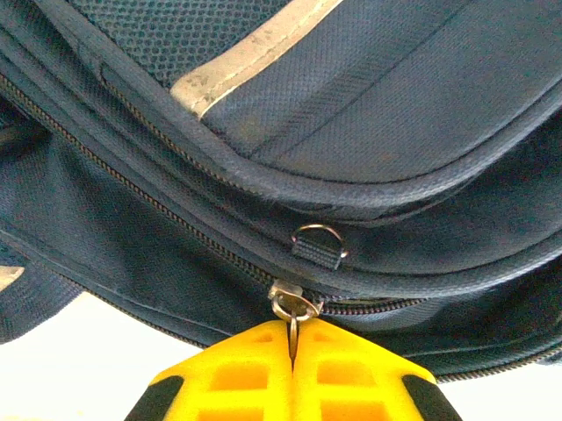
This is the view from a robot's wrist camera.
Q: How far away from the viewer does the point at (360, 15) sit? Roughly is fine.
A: Around 8 centimeters
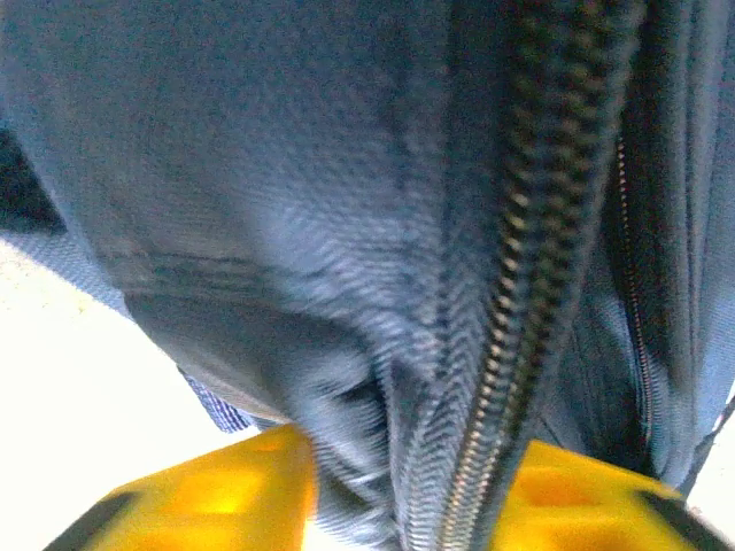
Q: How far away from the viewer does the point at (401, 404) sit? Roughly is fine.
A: Around 7 centimeters
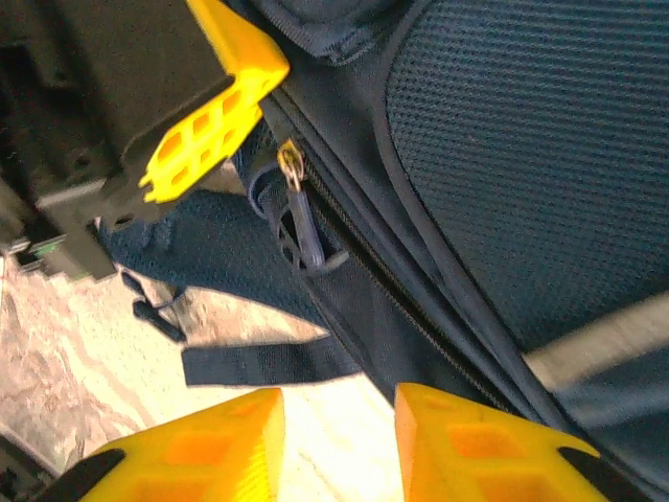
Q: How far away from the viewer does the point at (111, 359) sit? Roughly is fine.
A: Around 30 centimeters
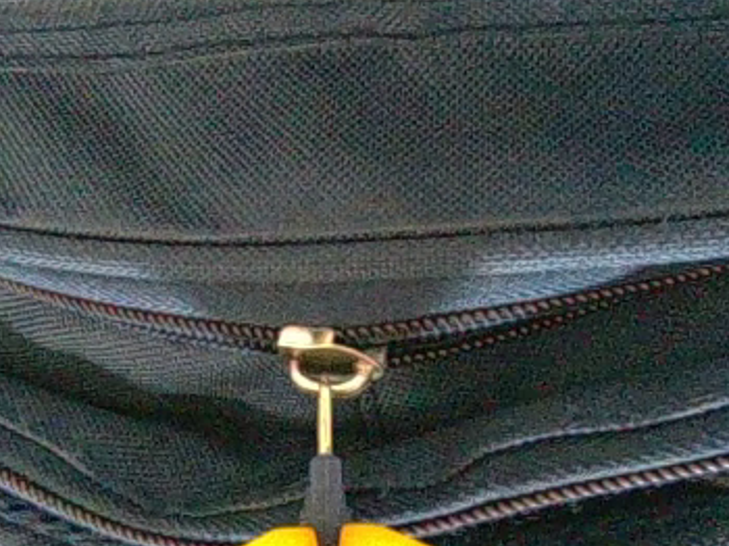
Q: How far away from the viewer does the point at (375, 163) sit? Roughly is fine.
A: Around 10 centimeters
